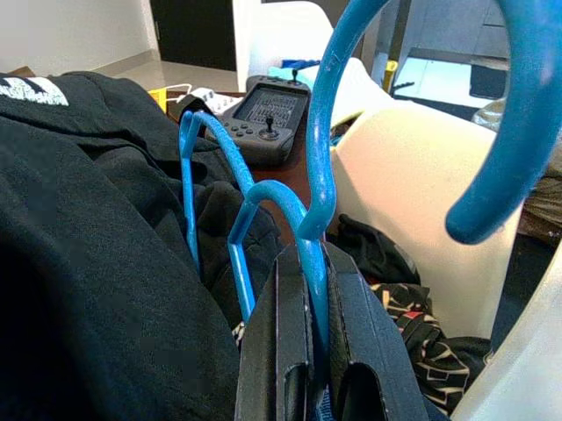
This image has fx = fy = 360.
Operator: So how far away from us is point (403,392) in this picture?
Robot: roughly 64 millimetres
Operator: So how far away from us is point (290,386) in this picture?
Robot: roughly 65 millimetres
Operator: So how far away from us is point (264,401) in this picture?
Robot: roughly 64 millimetres
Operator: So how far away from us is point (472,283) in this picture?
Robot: roughly 523 millimetres
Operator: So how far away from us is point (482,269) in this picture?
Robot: roughly 515 millimetres
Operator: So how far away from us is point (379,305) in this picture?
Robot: roughly 79 millimetres
